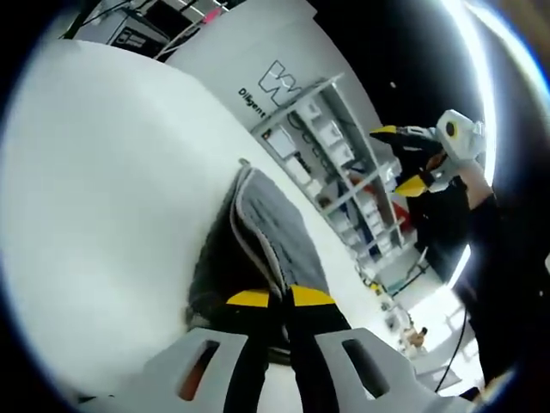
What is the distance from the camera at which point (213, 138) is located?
13.34 inches

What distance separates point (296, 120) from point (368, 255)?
329.1cm

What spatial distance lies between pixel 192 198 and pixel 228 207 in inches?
2.35

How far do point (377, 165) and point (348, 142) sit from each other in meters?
0.66

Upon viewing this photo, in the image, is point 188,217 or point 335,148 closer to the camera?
point 188,217

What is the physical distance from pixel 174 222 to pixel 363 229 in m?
4.14

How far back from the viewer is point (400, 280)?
168.0cm

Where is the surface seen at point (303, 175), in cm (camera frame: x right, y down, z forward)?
(37.0, -45.4, 260.5)

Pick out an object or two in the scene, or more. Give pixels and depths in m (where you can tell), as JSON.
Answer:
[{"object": "towel", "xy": [268, 222]}, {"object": "logo", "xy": [279, 82], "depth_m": 2.164}]

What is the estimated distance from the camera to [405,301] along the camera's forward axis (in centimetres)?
379.2

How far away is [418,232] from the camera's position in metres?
4.02

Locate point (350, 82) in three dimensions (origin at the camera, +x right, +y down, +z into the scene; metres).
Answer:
(1.156, -1.995, 2.271)

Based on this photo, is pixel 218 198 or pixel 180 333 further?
pixel 218 198

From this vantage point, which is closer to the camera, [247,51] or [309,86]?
[247,51]

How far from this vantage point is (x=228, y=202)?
22.9 centimetres

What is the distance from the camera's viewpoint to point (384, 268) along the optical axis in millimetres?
4614

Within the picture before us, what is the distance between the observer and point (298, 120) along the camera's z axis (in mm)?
2474

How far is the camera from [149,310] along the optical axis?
6.5 centimetres
